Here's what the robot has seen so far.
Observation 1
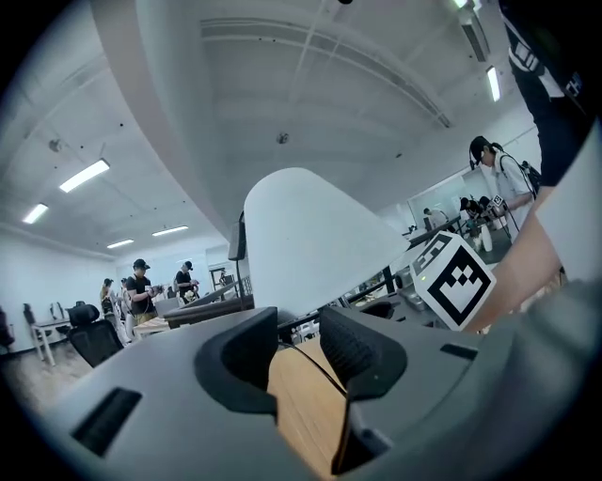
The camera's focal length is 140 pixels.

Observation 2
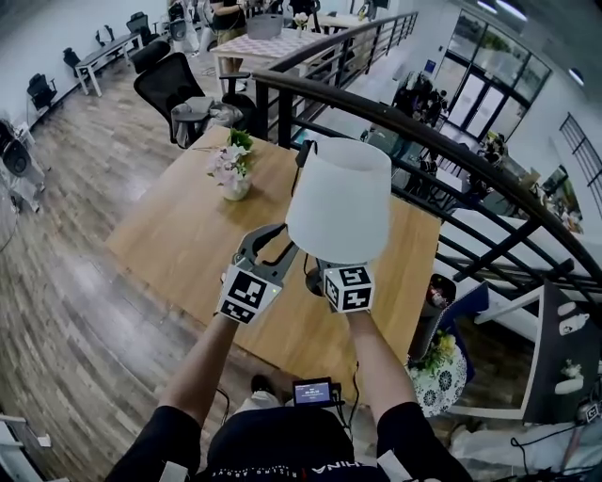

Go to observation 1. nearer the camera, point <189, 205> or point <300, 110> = Point <300, 110>.
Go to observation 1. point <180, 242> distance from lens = 4.69 m.
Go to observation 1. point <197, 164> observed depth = 1.26 m.
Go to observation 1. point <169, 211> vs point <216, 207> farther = Point <169, 211>.
